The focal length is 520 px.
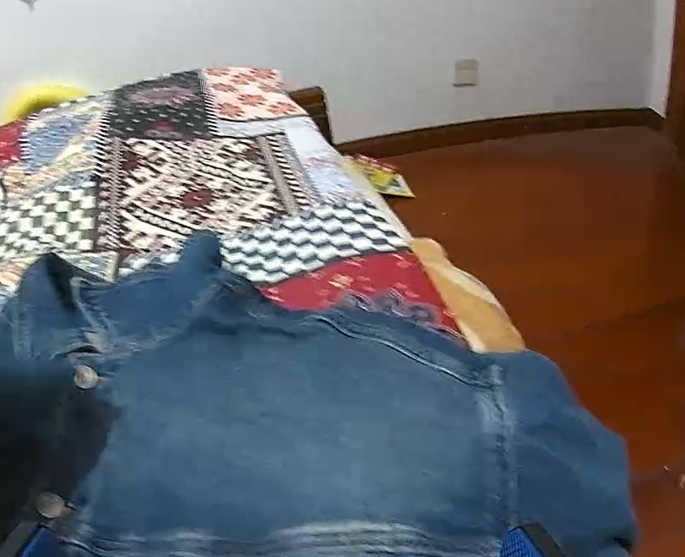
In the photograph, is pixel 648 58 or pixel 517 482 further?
pixel 648 58

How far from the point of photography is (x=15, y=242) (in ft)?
1.595

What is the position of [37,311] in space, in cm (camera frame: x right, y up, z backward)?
(-23.1, -1.7, -35.0)

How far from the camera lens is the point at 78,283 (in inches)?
14.96

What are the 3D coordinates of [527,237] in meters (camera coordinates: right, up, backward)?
(0.479, 0.121, -1.300)

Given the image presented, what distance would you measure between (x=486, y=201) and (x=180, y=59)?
933 mm

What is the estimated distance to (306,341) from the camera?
336 millimetres

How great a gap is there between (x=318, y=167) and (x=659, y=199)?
4.290 ft

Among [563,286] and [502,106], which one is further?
[502,106]

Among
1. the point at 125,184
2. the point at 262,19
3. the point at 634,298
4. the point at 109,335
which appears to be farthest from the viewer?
the point at 262,19

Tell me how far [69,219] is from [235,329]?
29.2 centimetres

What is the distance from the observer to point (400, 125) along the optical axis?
165.2 centimetres

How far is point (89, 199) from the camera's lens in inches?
20.88

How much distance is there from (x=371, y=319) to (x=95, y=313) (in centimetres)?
20.5

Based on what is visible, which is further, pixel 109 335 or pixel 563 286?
pixel 563 286

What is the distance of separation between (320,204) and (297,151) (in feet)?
0.486

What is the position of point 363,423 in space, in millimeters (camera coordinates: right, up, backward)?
(12, -79, -277)

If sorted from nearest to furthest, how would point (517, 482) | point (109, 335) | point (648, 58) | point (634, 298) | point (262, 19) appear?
point (517, 482) → point (109, 335) → point (634, 298) → point (262, 19) → point (648, 58)

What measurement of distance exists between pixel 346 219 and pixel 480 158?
49.91 inches

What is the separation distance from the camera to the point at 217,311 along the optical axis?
356mm

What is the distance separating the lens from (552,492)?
249 mm

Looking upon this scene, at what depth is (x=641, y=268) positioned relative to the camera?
3.871 feet

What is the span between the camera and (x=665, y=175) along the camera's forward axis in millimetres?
1509
